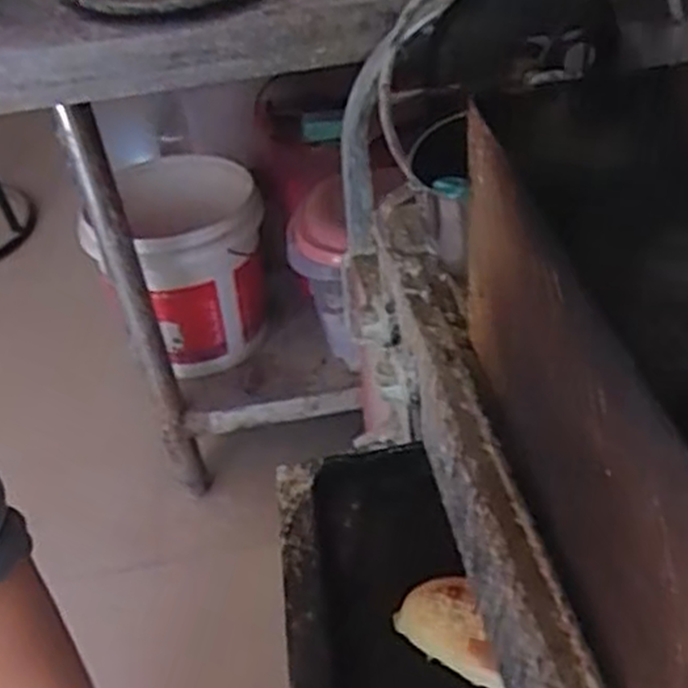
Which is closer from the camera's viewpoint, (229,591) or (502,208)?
(502,208)

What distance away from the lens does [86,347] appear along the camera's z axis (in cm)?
124.3

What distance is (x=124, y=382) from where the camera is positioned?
124.8cm

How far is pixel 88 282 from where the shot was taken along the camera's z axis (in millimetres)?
1214

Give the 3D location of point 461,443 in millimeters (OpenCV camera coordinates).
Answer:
(81, 68, 594)

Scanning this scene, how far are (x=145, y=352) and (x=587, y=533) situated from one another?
80.3cm

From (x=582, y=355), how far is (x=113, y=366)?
3.053 ft

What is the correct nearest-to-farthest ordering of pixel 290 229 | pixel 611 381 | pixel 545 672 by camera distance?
pixel 611 381 < pixel 545 672 < pixel 290 229

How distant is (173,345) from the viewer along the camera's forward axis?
4.105 feet

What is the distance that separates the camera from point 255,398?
1.26 metres

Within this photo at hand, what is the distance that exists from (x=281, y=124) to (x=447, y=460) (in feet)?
2.98

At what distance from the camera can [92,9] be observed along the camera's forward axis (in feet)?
2.74

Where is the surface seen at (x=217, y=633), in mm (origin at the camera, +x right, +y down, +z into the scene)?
(-187, 426, 1291)

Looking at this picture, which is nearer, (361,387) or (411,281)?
(411,281)

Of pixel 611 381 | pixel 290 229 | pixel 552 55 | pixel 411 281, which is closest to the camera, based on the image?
pixel 611 381

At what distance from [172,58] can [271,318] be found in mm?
643

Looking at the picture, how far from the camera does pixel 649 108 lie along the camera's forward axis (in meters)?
0.58

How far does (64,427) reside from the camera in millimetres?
1278

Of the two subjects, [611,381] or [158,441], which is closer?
[611,381]

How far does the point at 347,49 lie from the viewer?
87.2 cm

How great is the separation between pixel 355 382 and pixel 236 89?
1.961 feet

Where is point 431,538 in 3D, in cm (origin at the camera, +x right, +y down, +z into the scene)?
(7.0, 15.5, 69.4)

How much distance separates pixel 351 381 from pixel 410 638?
2.197ft
